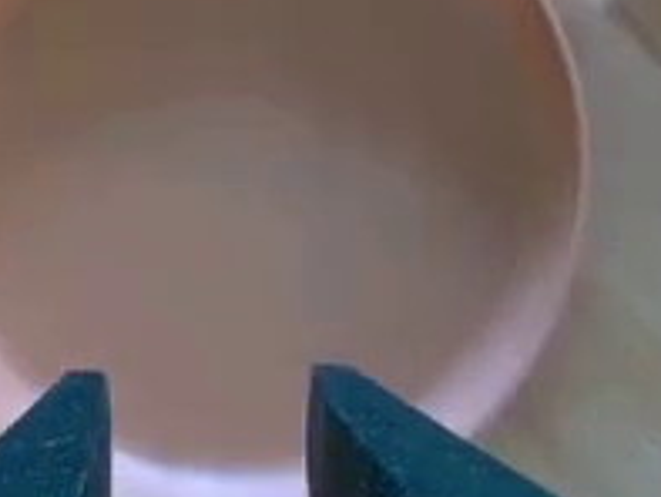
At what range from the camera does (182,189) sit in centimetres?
30.4

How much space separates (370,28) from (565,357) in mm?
99

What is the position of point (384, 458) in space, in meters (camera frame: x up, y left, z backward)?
(-0.016, -0.004, -0.085)

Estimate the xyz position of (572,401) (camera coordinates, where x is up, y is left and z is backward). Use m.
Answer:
(-0.039, -0.060, -0.297)

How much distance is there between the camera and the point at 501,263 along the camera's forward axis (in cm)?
29.7

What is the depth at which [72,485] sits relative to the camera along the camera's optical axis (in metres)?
0.076

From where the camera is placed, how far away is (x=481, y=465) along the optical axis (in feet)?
0.281

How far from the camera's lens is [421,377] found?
0.300m

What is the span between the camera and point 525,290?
29.6 centimetres

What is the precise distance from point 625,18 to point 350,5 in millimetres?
68

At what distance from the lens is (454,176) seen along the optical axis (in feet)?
0.972

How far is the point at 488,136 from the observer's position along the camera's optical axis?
29.4 cm

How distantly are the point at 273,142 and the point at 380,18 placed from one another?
43mm

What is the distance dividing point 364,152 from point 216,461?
95mm

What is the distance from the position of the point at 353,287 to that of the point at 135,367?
0.216 ft

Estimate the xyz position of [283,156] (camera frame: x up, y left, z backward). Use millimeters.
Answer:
(25, 14, -301)

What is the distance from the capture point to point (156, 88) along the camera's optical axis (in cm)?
30.3

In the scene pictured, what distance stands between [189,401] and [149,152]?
7.1cm
